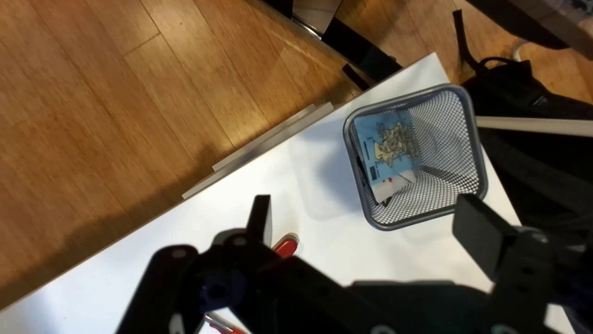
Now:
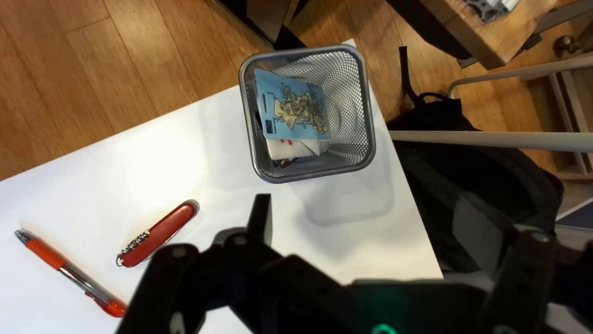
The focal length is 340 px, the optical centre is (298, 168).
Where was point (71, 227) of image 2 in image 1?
hidden
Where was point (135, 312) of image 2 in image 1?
on the gripper
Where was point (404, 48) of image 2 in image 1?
[458, 12]
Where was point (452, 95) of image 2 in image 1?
[517, 55]
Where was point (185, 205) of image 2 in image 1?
[287, 240]
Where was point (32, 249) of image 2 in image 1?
hidden
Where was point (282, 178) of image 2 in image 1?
[394, 225]
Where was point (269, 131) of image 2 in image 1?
[374, 177]
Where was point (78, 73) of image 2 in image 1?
[140, 92]
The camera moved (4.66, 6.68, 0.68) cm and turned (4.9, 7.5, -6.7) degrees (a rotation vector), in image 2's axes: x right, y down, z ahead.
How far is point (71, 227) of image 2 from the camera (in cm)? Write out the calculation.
In image 1: hidden, so can't triangulate
Estimated depth ≈ 34.4 cm
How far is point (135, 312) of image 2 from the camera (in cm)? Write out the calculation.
In image 1: it moves with the camera, so can't triangulate
Estimated depth ≈ 8.4 cm
